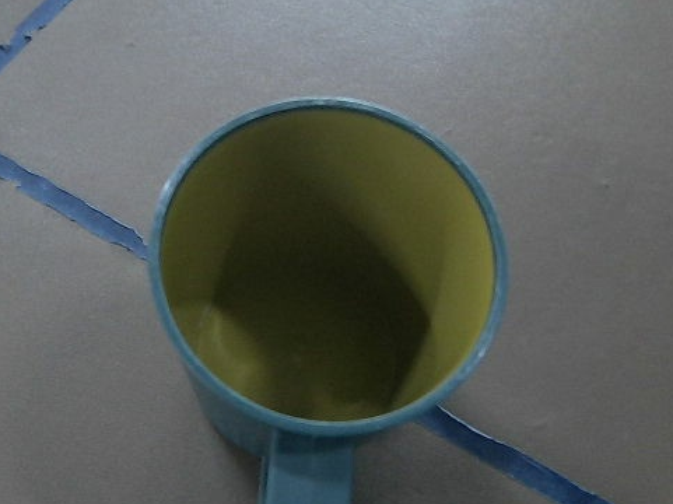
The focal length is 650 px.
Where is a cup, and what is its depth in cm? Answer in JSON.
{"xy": [326, 255], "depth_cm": 23.1}
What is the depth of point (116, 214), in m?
0.253
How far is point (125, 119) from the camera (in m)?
0.271
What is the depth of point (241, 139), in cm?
16.7
